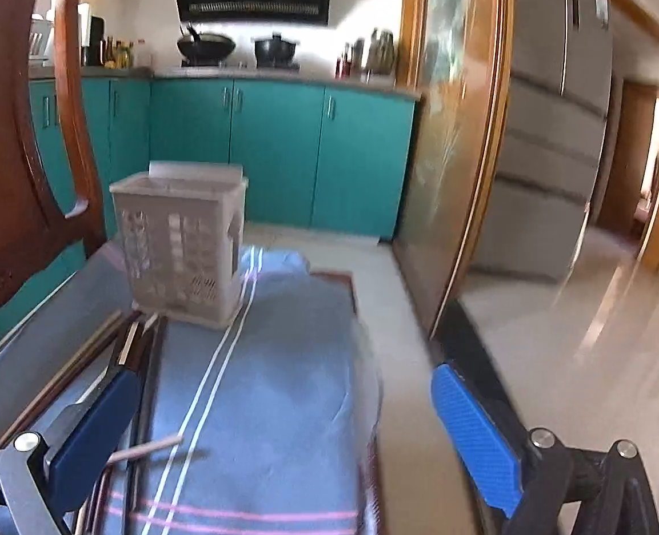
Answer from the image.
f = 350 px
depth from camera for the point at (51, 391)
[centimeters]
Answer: 24.2 cm.
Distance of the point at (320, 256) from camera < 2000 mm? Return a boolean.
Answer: True
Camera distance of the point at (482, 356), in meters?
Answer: 1.114 m.
